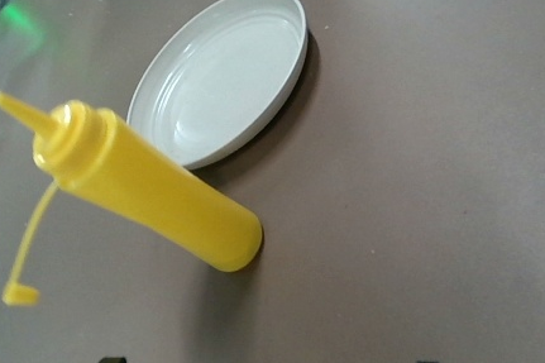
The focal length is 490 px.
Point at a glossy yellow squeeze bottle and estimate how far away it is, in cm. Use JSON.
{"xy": [100, 162], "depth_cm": 22.5}
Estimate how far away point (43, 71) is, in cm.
71.4
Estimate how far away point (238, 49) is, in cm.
46.4
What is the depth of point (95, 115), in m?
0.232
